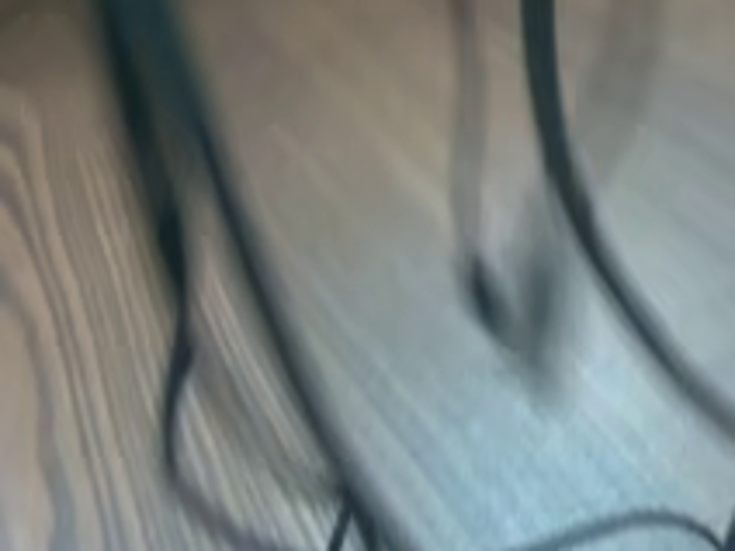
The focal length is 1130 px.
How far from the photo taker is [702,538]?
0.461 m

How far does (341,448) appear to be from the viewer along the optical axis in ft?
1.819

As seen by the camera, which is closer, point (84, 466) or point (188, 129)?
point (84, 466)

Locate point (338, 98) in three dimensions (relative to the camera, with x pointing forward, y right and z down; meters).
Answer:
(0.765, -0.016, -0.117)

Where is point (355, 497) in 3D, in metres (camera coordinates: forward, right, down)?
(0.532, -0.004, 0.104)

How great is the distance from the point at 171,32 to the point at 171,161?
14.9cm

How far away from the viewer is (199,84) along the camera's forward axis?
2.640 feet

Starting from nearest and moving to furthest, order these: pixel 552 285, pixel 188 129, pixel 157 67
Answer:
pixel 552 285 < pixel 188 129 < pixel 157 67

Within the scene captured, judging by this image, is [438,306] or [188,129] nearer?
[438,306]

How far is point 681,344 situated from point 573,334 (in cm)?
5.6

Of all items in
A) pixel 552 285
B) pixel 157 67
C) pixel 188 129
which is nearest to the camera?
pixel 552 285

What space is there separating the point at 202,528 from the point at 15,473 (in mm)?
126

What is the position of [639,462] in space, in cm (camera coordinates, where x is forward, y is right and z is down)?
(49.8, 12.4, 8.5)

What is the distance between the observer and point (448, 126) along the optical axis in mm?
707

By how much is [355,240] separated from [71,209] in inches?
8.45

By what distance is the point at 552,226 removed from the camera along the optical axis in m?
0.615

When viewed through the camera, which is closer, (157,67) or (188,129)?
(188,129)

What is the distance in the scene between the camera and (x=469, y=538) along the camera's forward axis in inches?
19.76

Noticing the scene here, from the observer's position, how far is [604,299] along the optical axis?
1.862 feet

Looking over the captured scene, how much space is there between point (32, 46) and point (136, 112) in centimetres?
17.9

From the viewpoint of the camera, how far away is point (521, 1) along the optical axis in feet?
2.453

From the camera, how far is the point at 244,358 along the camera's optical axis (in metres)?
0.628

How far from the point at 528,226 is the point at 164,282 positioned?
21.8 cm
